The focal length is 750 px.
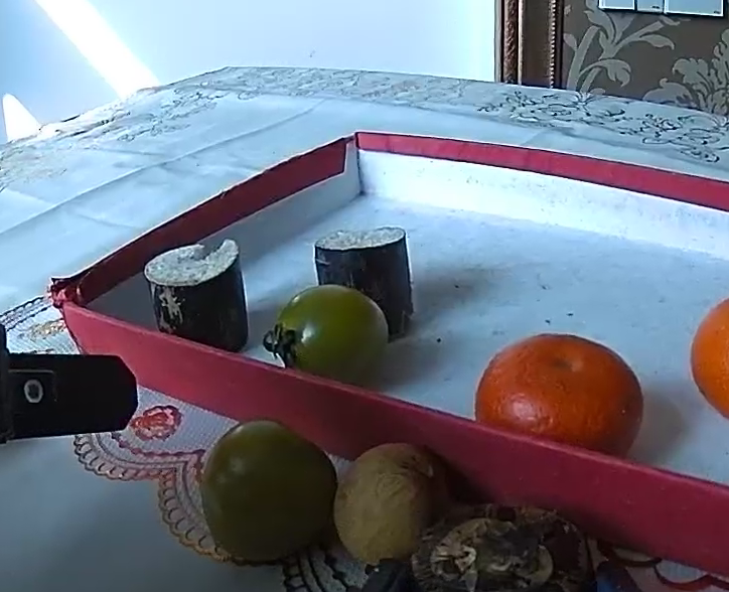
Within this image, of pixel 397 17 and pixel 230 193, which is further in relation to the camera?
pixel 397 17

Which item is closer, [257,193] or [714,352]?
[714,352]

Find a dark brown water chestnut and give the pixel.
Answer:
(502,583)

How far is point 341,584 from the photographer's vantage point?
171 millimetres

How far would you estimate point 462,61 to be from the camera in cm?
94.3

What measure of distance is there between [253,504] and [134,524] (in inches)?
1.94

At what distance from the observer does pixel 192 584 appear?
17.5 centimetres

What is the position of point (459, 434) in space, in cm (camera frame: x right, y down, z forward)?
(2.2, 3.2, 17.3)

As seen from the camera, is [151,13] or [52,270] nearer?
[52,270]

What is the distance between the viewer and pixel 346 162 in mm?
382

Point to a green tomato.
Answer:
(333, 331)

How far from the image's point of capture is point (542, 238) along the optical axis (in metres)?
0.329

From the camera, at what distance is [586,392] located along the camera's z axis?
178mm

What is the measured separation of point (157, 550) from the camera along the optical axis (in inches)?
7.34

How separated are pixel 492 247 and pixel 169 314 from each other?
5.71 inches

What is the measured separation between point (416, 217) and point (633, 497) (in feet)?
0.745

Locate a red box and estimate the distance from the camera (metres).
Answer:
(724,528), 0.143 metres

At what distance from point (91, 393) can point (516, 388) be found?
0.342 feet

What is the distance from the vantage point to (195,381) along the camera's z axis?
0.750 ft

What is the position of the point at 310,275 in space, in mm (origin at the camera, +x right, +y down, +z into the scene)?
(-23, -9, 319)
